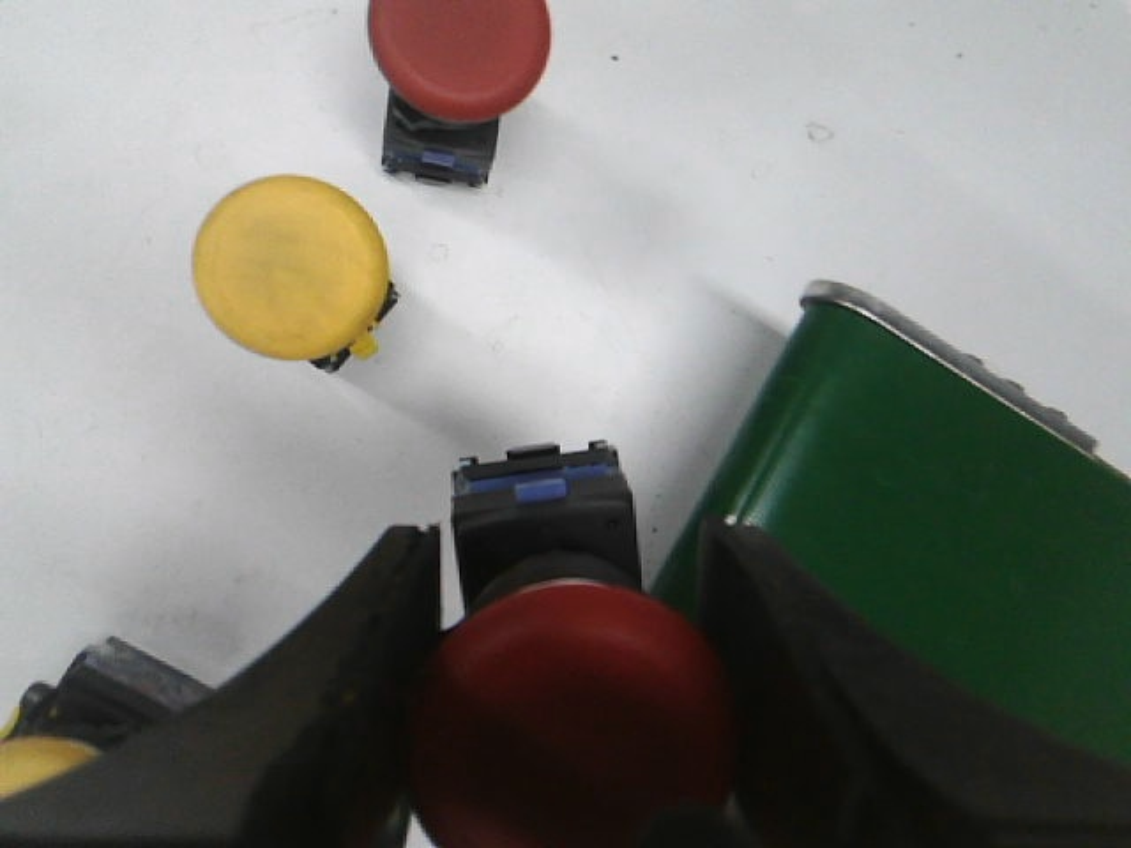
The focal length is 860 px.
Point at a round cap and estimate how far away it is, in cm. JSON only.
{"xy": [465, 60], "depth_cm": 18.3}
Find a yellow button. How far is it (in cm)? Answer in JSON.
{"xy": [288, 257], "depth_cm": 17.7}
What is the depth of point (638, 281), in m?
0.270
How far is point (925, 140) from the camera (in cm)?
28.8
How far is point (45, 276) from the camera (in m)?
0.238
